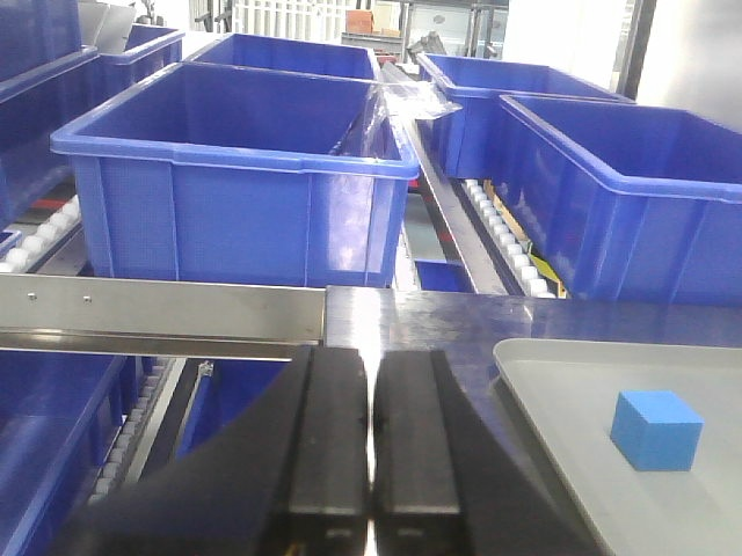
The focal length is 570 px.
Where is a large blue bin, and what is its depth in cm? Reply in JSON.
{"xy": [467, 144], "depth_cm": 103.4}
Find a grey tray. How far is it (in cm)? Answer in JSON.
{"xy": [565, 382], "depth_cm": 43.4}
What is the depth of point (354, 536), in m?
0.075
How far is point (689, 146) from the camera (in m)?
0.973
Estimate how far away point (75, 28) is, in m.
0.869
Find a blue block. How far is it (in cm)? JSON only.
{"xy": [655, 431], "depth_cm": 33.5}
